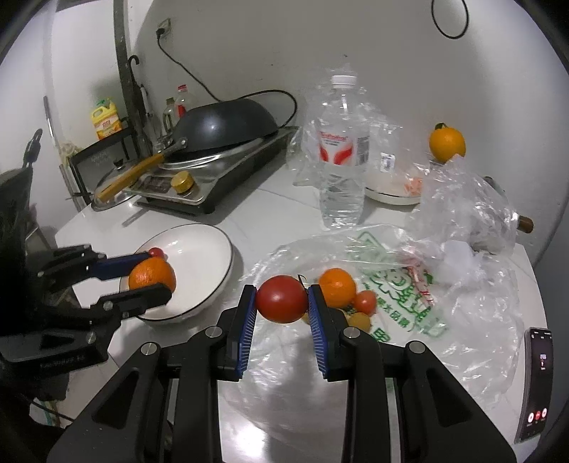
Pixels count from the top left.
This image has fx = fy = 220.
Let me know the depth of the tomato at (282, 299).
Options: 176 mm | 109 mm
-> 109 mm
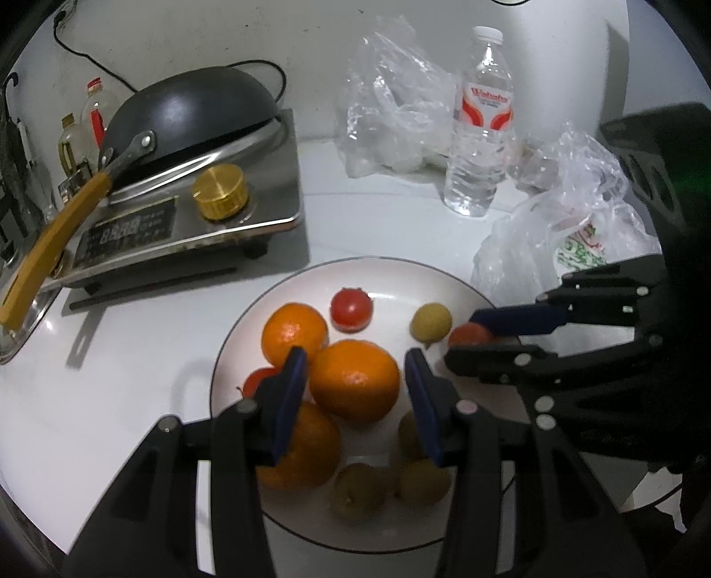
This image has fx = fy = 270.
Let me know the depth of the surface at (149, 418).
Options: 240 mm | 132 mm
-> 132 mm
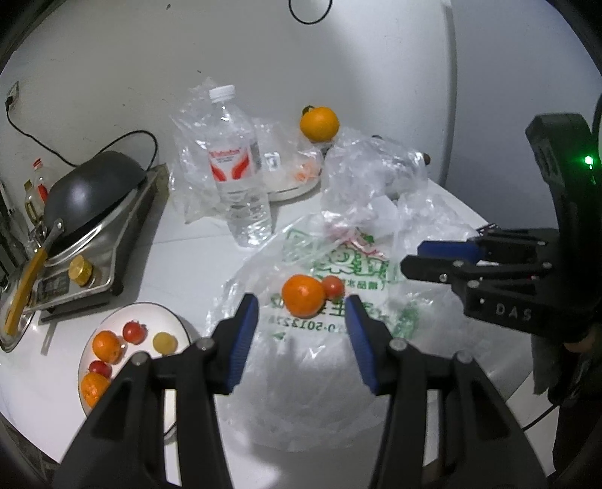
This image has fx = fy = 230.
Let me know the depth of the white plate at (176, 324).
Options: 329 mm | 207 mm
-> 207 mm
